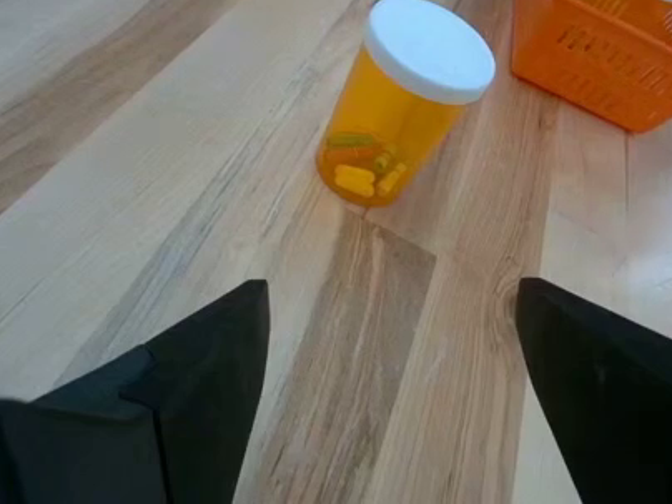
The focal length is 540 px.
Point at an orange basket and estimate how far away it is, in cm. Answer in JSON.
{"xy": [636, 74], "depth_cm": 28.1}
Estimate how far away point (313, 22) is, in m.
0.28
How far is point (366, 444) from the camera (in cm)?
15.7
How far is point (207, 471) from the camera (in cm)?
7.4
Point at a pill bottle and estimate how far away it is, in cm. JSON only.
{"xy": [421, 72], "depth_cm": 16.1}
